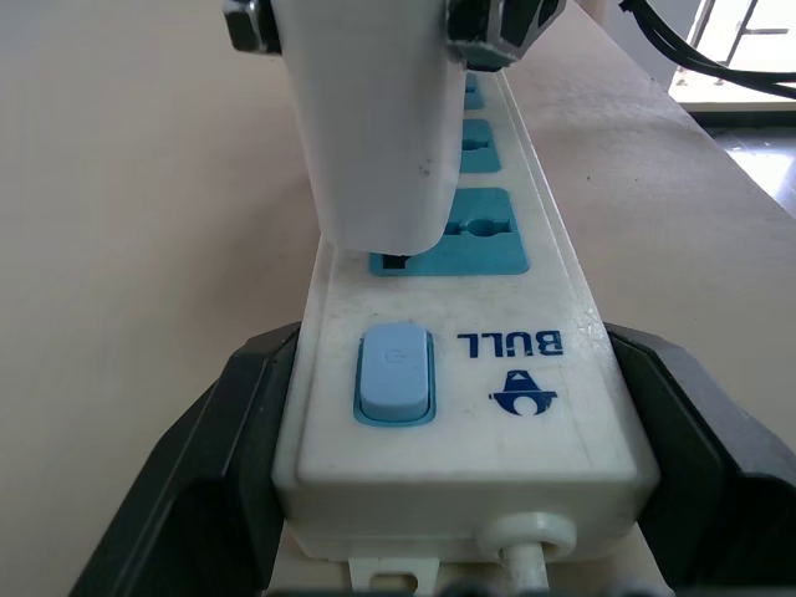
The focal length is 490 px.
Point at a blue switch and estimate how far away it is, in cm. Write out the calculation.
Position in the image: (394, 374)
Opposite edges: (357, 374), (433, 374)
Size in the image = 433 − 357 = 76 px
True size ≈ 1.2 cm
Distance = focal length × true size ÷ size in the image = 490 × 1.2 ÷ 76 = 7.7 cm
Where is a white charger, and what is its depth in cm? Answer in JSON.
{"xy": [371, 124], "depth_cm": 7.2}
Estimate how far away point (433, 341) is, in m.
0.086
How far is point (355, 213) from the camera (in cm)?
8.5
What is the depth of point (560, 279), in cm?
10.1
